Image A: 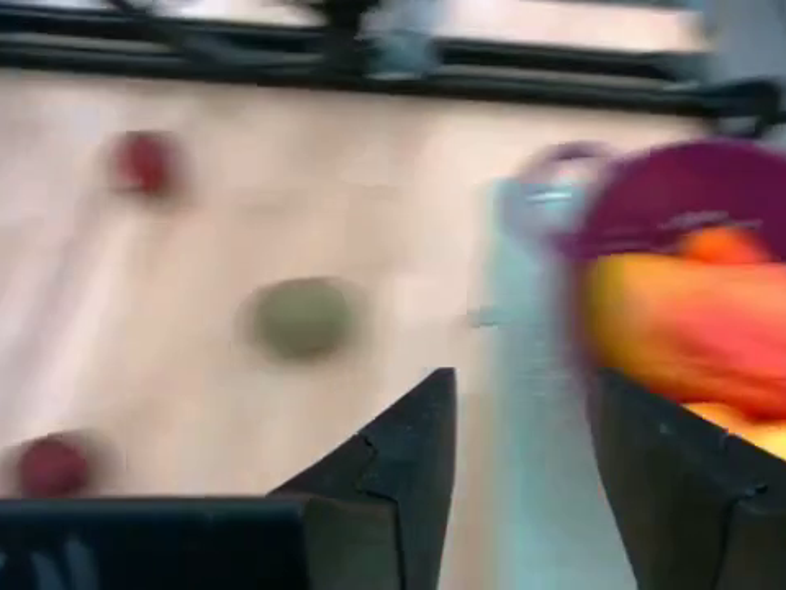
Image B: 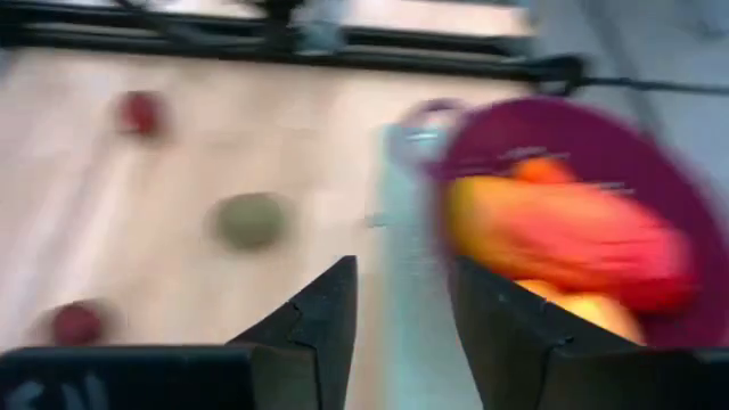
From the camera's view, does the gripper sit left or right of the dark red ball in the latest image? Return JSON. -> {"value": "right"}
